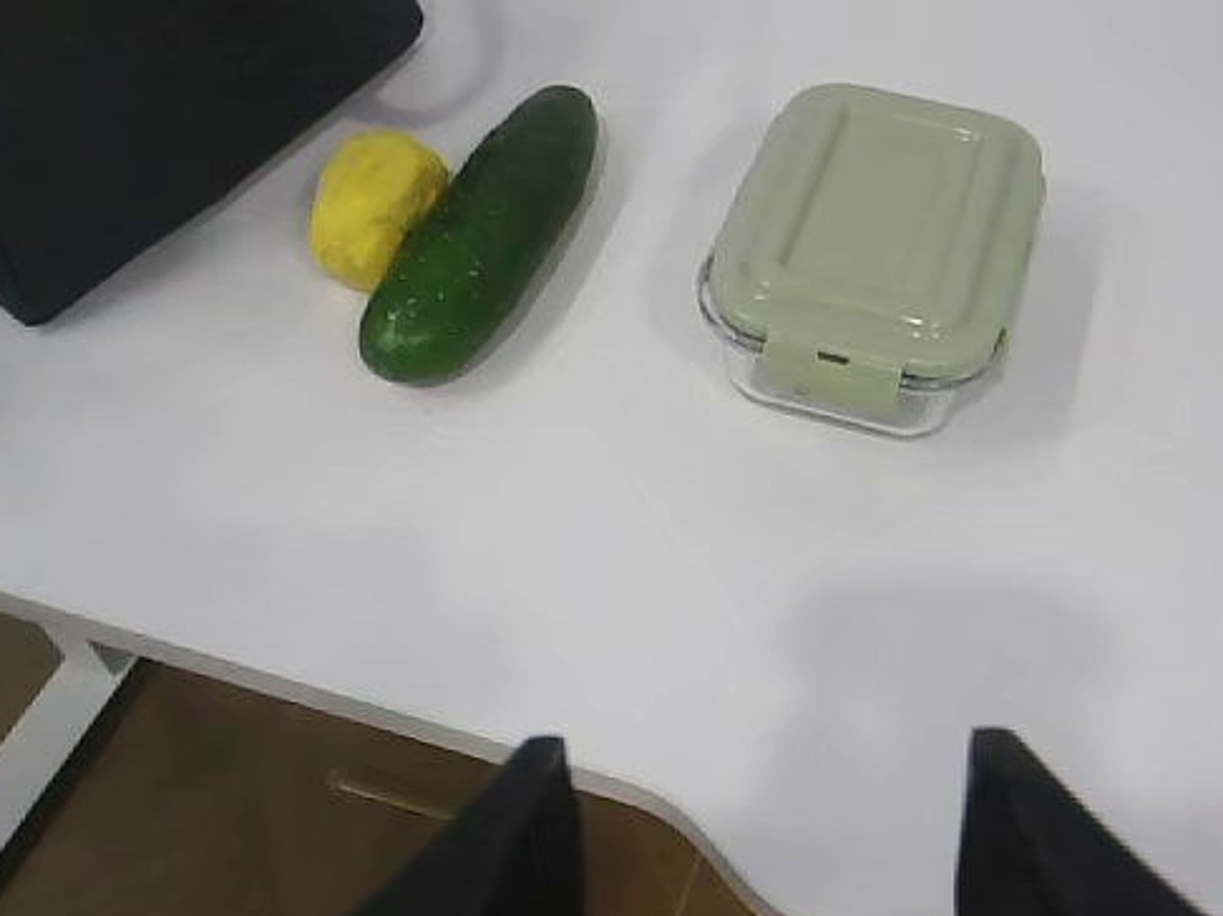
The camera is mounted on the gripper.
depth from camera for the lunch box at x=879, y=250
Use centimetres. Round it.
Roughly 43 cm from the viewpoint.
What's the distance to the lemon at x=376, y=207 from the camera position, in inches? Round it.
That's 18 in.
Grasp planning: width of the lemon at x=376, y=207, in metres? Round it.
That'd be about 0.04 m.
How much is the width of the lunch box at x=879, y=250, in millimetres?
I'd put it at 109 mm.
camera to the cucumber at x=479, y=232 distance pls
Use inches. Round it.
The depth is 18 in.
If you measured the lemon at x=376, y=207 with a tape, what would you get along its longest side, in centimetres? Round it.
Probably 6 cm.
